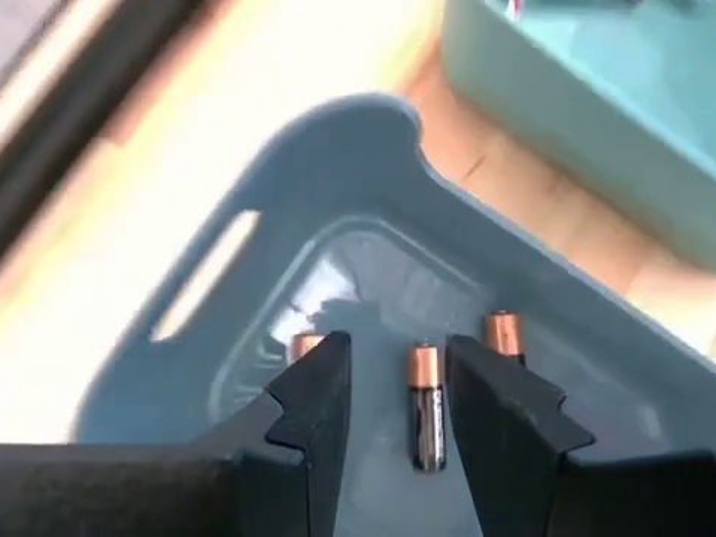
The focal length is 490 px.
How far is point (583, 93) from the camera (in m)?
0.139
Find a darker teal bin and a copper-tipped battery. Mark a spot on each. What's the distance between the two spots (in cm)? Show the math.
Darker teal bin: pixel (657, 90), depth ≈ 21.3 cm
Copper-tipped battery: pixel (428, 434), depth ≈ 18.6 cm
Difference across the image ≈ 17.8 cm
Depth difference = 21.3 - 18.6 = 2.7 cm
Straight-line distance = √(difference across the image² + depth difference²) = √(17.8² + 2.7²) = 18.0 cm
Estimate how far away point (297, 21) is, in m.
0.208
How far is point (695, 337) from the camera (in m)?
0.208
